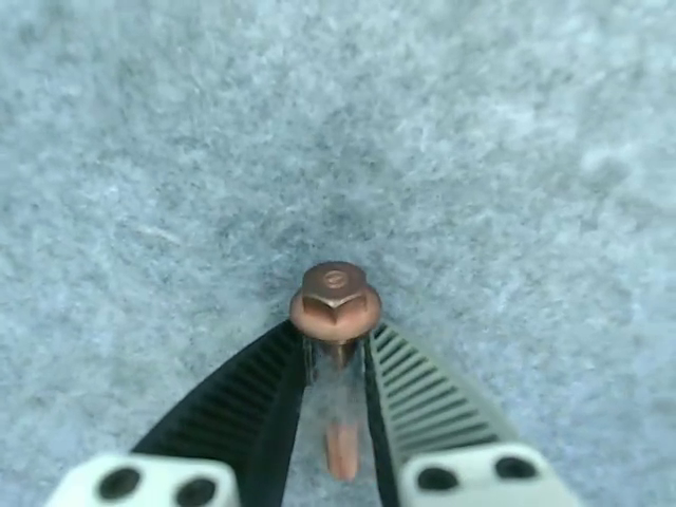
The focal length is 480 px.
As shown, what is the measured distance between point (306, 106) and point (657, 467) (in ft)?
0.449

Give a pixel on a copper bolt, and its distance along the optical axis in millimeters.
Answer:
(335, 306), 102 millimeters

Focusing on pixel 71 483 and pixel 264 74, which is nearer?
pixel 71 483

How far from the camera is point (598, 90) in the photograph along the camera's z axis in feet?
0.288

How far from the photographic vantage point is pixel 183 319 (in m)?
0.125

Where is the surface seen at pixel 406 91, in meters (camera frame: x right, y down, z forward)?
(0.013, -0.031, 0.091)

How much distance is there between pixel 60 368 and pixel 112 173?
0.219 feet

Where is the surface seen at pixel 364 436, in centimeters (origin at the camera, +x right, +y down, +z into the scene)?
(0.8, 5.2, 13.5)

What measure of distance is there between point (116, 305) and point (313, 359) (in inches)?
2.10

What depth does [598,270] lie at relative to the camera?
106 mm

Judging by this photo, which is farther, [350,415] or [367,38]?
[350,415]

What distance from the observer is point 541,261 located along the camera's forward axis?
0.348 ft

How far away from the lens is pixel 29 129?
10.3 centimetres

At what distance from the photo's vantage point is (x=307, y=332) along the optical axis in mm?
107

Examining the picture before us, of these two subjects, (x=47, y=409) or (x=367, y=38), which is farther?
(x=47, y=409)

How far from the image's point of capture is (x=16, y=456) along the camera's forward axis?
0.161 m

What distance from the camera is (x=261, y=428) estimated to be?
0.088 meters

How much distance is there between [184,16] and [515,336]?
0.101 m
